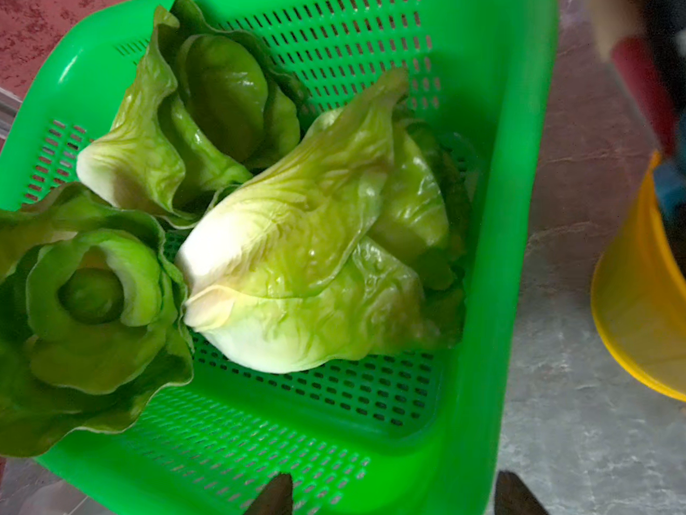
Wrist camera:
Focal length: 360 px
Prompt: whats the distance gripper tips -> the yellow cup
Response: 9.4 centimetres

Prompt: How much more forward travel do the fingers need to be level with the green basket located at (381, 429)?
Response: 9.7 centimetres

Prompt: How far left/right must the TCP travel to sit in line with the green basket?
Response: left by 0.5 centimetres

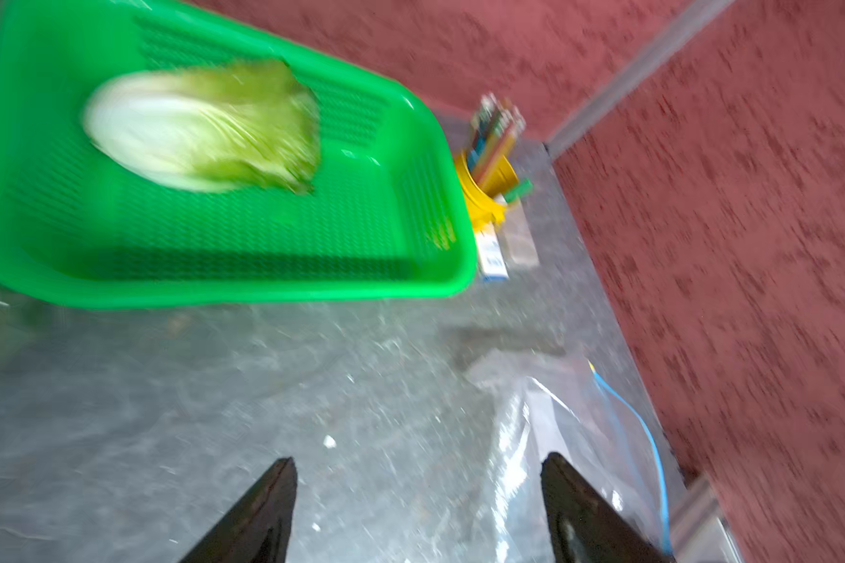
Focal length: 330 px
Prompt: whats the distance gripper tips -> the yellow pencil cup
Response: 35.0 centimetres

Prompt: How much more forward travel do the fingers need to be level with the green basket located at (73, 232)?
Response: 17.8 centimetres

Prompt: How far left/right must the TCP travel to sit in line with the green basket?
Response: left by 26.5 centimetres

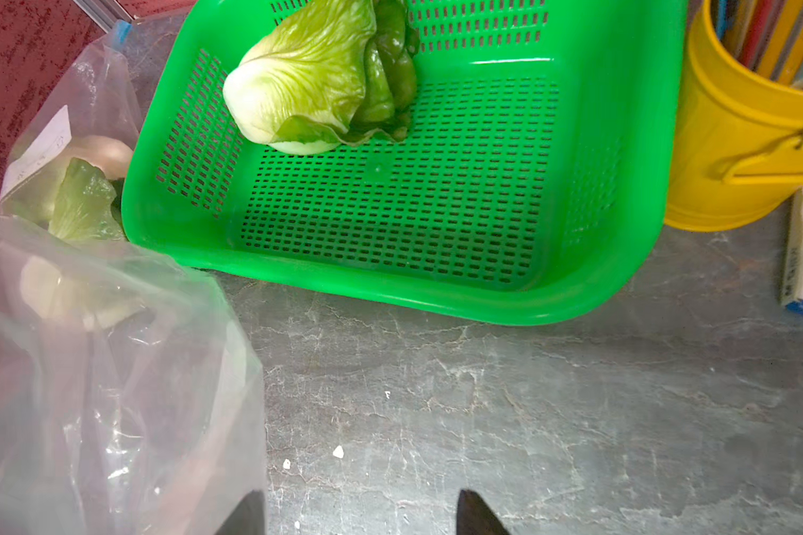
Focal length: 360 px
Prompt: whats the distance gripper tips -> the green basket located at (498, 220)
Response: 24.9 centimetres

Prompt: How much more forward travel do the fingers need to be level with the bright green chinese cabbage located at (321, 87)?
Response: 24.8 centimetres

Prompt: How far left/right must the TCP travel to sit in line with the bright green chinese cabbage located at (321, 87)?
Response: left by 2.8 centimetres

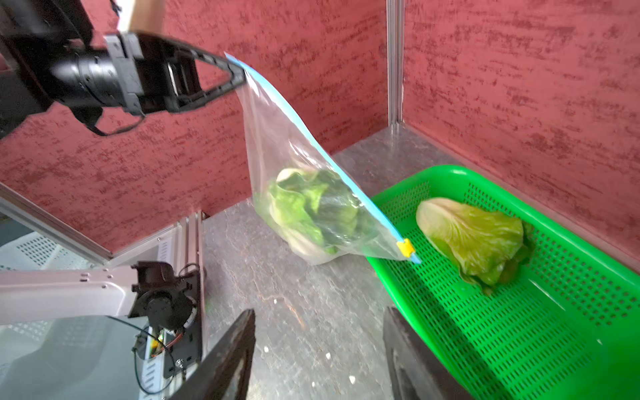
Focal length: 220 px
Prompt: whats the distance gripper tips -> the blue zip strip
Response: 21.7 centimetres

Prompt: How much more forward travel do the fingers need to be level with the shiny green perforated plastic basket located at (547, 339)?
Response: 14.4 centimetres

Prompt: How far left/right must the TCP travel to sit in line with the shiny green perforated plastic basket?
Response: right by 33.4 centimetres

